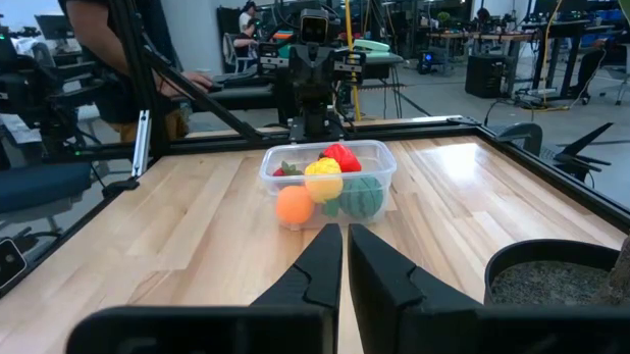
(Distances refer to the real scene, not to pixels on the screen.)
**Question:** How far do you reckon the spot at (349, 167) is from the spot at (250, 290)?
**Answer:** They're about 208 millimeters apart.

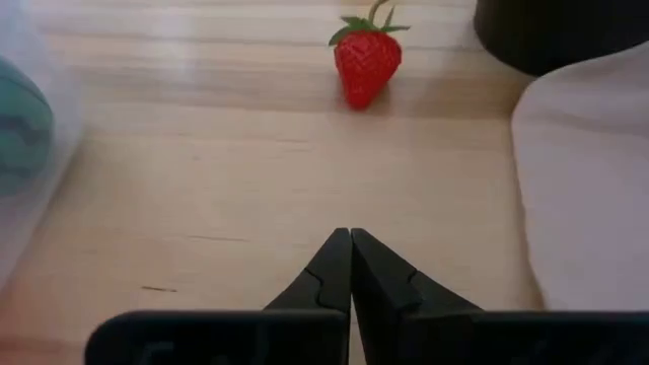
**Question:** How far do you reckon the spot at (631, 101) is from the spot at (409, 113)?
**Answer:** They're about 96 millimeters apart.

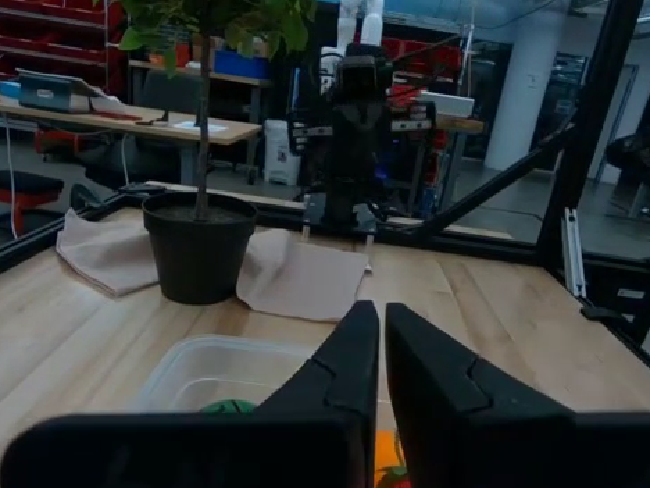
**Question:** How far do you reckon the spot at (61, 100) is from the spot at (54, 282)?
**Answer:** They're about 1975 millimeters apart.

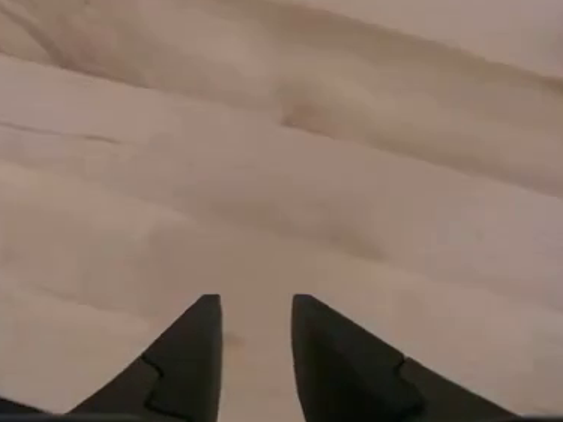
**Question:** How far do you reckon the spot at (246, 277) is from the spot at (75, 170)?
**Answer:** They're about 89 millimeters apart.

